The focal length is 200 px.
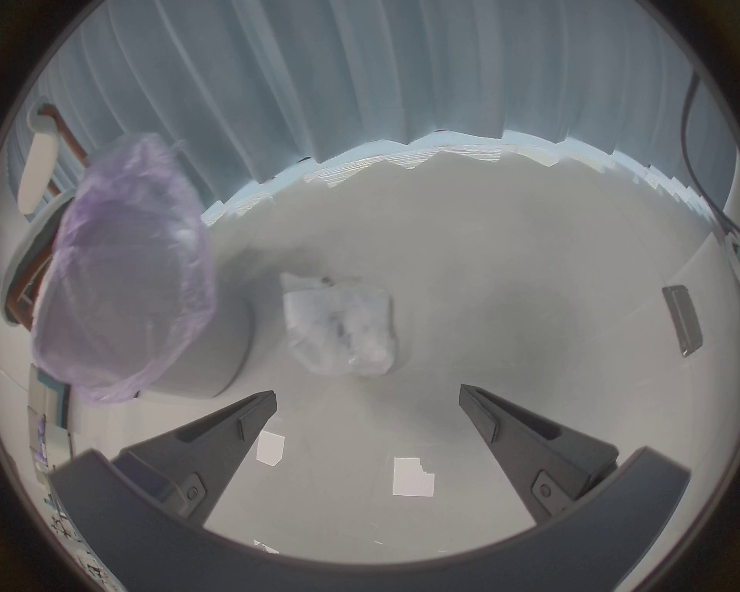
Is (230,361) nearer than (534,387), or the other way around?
(534,387)

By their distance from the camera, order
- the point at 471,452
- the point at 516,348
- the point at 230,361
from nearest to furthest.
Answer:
the point at 471,452 → the point at 516,348 → the point at 230,361

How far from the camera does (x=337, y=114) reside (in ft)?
1.25

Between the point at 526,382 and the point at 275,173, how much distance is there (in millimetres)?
704

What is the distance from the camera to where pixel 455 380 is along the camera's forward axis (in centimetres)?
16.0

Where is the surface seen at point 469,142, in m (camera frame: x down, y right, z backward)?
(-0.368, 0.241, -0.375)

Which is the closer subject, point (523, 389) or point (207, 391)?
point (523, 389)

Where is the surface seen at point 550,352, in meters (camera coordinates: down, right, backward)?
(0.055, 0.175, -0.148)

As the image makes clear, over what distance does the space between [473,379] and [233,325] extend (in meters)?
0.27

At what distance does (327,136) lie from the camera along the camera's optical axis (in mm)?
421

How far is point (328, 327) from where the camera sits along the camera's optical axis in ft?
0.69

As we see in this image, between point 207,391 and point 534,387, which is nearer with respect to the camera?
point 534,387

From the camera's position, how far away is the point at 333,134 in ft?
1.38

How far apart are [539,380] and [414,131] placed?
1.797 ft

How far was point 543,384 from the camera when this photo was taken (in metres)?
0.14

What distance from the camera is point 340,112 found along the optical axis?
0.38 metres

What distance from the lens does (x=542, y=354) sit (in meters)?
0.15

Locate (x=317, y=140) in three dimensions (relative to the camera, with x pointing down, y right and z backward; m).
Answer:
(-0.394, -0.132, -0.423)

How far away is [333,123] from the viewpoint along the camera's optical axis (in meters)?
0.40

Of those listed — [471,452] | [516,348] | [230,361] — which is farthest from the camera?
[230,361]

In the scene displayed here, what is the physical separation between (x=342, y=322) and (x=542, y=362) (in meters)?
0.21

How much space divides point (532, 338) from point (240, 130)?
2.431ft

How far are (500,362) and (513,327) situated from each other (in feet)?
0.13
